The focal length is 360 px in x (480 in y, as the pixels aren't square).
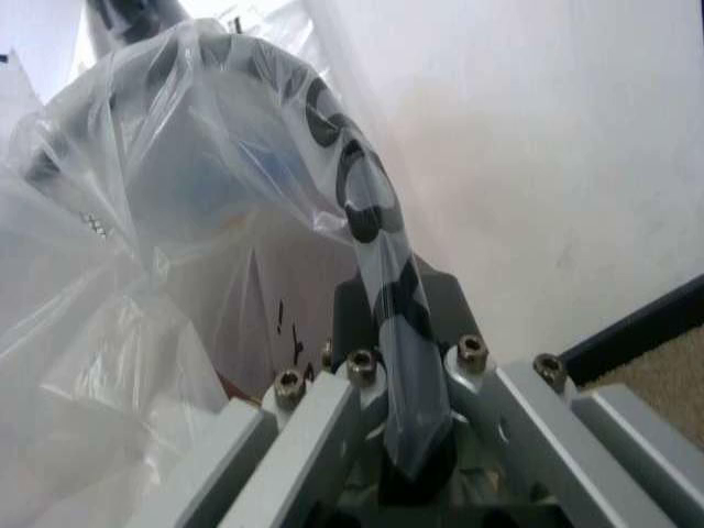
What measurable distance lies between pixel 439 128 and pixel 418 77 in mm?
45

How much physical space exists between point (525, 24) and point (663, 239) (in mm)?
268

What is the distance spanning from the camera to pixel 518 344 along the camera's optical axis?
1.516 ft

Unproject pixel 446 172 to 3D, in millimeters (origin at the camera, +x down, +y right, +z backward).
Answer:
(-78, 107, -393)

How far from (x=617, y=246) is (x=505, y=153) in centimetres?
17.5

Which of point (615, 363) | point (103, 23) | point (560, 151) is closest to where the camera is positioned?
point (103, 23)

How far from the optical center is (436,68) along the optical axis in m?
0.36

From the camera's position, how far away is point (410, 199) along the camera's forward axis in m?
0.40

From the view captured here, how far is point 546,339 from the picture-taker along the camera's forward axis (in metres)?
0.46

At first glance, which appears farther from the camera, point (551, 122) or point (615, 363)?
point (615, 363)

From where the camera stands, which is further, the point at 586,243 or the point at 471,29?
the point at 586,243

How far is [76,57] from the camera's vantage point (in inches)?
13.63

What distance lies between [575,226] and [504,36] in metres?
0.19

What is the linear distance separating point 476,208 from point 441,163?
5.9 centimetres

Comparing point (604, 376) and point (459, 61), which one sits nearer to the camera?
point (459, 61)

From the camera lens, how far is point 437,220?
1.342ft

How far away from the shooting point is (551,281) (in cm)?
43.7

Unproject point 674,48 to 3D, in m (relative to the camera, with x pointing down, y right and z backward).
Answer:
(-0.167, 0.335, -0.364)

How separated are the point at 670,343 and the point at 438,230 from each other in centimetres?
33.7

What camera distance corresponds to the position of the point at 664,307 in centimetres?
45.1

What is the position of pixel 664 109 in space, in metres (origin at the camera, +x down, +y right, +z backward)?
(-0.127, 0.342, -0.381)

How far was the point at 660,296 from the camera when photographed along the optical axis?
1.475 feet

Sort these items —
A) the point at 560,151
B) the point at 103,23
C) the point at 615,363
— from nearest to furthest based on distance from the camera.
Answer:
the point at 103,23, the point at 560,151, the point at 615,363
